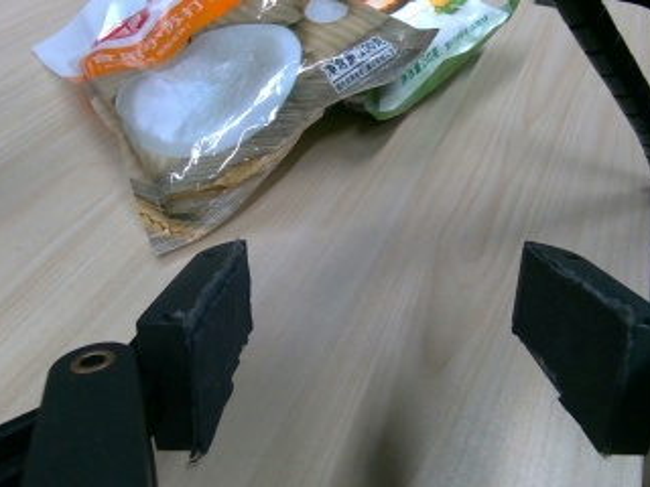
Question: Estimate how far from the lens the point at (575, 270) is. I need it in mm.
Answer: 83 mm

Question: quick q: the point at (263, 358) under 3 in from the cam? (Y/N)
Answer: N

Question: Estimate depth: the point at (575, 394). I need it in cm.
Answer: 7.9 cm

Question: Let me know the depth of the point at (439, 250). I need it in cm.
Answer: 18.5 cm

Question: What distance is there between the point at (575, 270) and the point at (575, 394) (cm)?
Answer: 2.3 cm

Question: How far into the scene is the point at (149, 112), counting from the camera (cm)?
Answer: 20.3 cm

